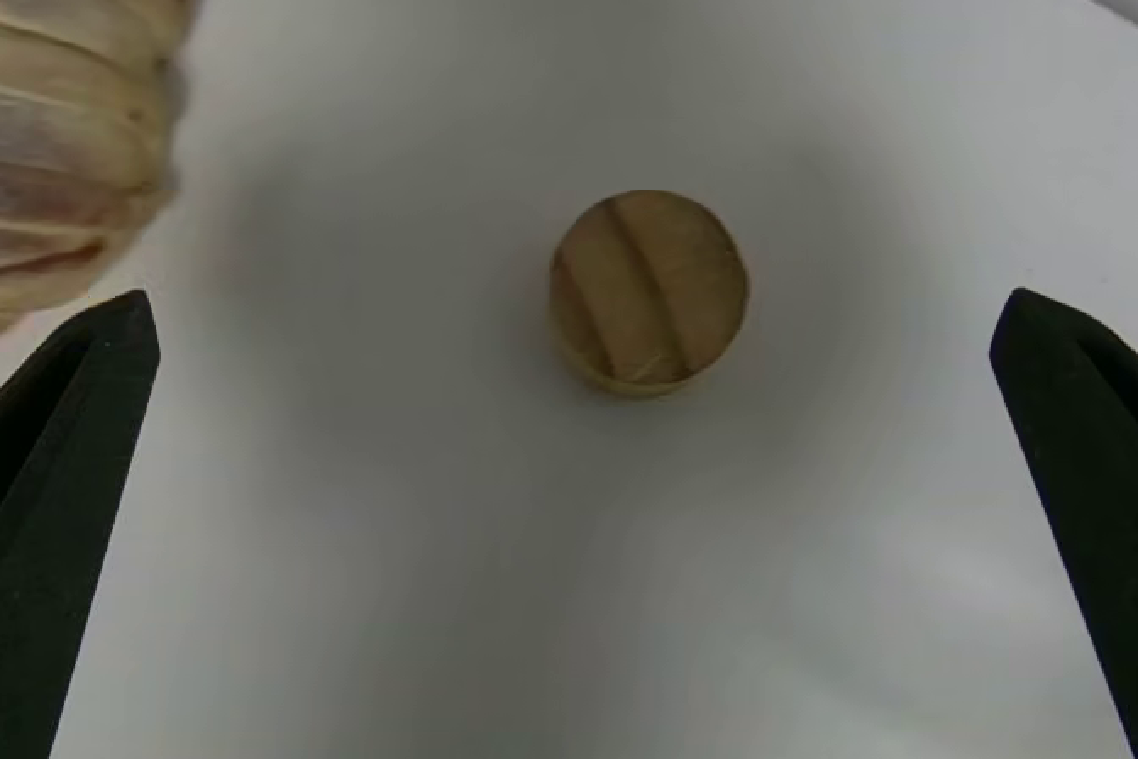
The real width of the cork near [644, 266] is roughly 33 millimetres.
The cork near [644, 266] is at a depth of 180 millimetres.
